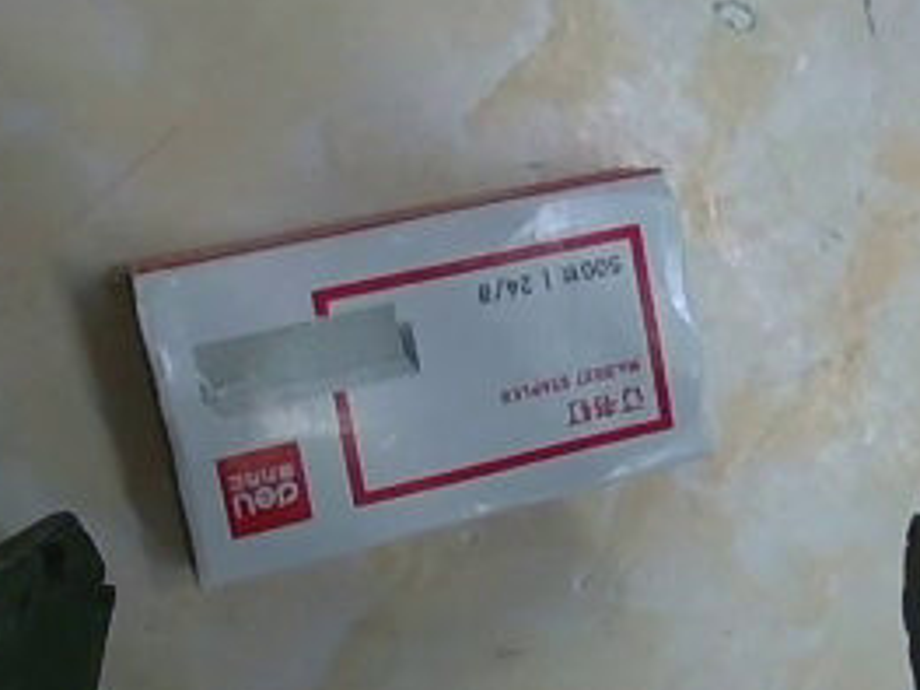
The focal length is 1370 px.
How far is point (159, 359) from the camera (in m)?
0.157
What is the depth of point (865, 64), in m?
0.196
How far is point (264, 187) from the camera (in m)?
0.172
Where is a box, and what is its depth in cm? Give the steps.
Position in the image: (397, 376)
Edges: (168, 426), (686, 307)
Apparent size = sqrt((686 - 168)^2 + (426 - 307)^2) = 531 px
Real size: about 6.6 cm
Distance from the camera = focal length * real size / apparent size = 1370 * 6.6 / 531 = 17.0 cm
